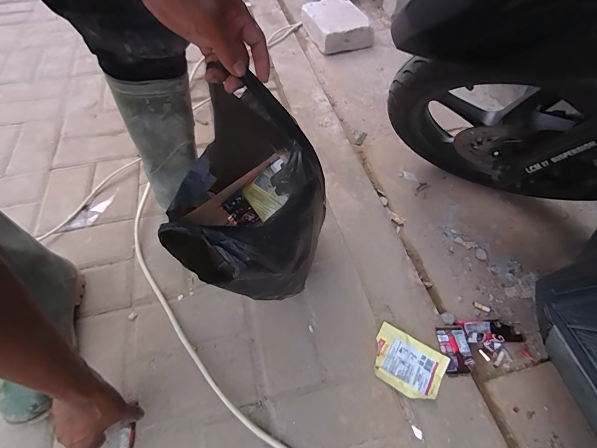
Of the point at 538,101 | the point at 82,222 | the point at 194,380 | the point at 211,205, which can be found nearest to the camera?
the point at 211,205

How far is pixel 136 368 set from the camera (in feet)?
1.79

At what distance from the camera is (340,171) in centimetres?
82.6

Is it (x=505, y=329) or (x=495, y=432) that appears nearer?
(x=495, y=432)

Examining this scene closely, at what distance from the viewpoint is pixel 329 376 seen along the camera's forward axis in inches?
21.48

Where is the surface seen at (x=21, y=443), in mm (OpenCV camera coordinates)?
(-411, 325, 480)

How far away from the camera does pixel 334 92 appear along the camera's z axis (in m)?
1.00

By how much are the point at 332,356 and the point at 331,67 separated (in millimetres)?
911

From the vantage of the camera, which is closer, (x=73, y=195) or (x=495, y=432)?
(x=495, y=432)

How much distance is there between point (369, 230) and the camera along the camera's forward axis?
712 millimetres

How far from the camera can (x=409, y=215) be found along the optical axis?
2.443 ft

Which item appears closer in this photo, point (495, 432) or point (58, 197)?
point (495, 432)

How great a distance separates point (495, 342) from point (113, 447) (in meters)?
0.64

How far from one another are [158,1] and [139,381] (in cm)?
54.1

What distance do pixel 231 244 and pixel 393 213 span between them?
1.588 feet

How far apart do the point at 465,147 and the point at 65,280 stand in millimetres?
771

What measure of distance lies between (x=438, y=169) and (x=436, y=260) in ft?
0.84

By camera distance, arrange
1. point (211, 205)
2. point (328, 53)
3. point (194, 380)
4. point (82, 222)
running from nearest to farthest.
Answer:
point (211, 205), point (194, 380), point (82, 222), point (328, 53)

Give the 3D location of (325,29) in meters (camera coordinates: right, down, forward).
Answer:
(0.089, -0.635, 1.056)

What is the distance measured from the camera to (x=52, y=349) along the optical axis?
33.4 centimetres

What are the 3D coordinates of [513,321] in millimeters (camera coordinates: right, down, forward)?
(397, 180, 597)

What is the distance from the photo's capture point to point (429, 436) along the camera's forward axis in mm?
491

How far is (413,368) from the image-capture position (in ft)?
1.79
